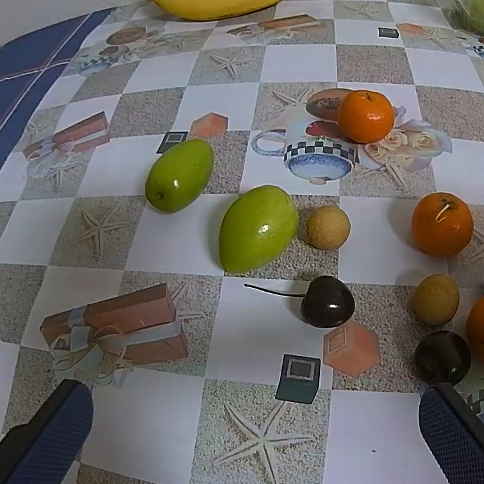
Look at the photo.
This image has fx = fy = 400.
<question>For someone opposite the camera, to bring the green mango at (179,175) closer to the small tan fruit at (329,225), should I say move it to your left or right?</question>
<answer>left</answer>
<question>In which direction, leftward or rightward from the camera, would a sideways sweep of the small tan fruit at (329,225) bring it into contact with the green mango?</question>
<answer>leftward</answer>
